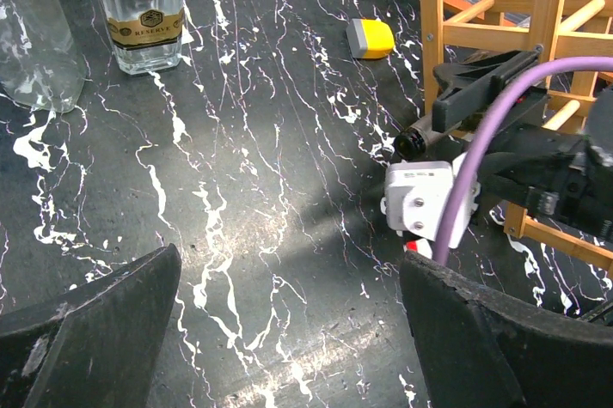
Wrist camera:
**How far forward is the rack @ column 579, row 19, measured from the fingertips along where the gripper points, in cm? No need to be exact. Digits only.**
26

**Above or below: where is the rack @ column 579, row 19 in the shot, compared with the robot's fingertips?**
above

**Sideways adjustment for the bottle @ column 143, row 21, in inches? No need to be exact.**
5 to the left

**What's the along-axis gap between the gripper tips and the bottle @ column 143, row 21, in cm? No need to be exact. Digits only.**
23

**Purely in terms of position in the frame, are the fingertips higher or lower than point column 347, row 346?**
higher

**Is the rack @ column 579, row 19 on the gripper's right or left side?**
right

